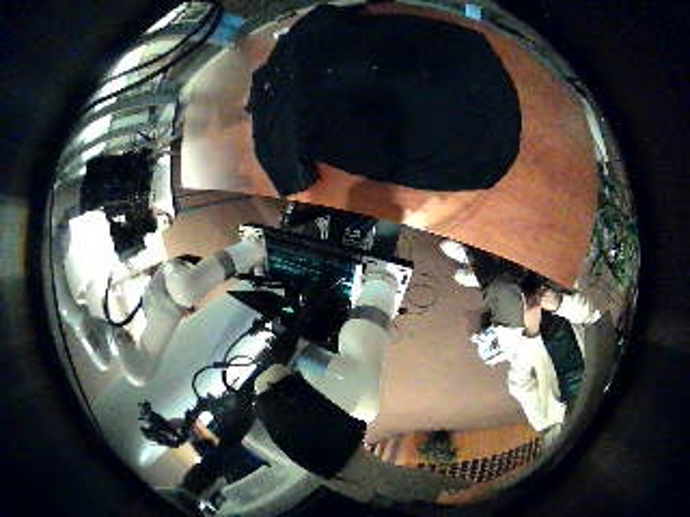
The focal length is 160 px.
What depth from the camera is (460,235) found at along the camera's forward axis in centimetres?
26.1

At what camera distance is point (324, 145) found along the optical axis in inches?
11.25

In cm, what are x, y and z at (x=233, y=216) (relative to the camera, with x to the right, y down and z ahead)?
(-119.1, -42.8, 161.6)

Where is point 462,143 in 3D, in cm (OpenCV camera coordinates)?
(20.7, -18.7, 19.6)

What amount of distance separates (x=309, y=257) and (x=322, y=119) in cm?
36.0

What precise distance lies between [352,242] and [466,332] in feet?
4.691

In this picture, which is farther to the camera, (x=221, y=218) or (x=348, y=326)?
(x=221, y=218)

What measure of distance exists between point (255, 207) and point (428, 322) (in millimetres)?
1876

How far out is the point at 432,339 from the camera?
1254 mm

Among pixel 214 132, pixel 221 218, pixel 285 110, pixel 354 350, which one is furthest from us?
pixel 221 218

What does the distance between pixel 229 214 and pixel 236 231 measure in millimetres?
217

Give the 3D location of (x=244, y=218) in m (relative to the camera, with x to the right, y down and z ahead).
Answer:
(-1.000, -0.377, 1.551)

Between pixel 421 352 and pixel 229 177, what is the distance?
1.920m

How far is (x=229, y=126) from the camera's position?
1.154 feet

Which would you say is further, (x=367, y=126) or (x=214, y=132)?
(x=214, y=132)

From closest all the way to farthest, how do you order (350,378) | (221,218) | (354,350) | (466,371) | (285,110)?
(350,378) → (354,350) → (285,110) → (466,371) → (221,218)

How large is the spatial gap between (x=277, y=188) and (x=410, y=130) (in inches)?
12.15

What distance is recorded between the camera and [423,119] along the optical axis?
0.204 metres

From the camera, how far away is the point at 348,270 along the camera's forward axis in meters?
0.450

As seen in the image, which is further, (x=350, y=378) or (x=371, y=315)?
(x=371, y=315)

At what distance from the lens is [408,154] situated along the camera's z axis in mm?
241

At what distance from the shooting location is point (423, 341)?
129.8 cm

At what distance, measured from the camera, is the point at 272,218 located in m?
1.391
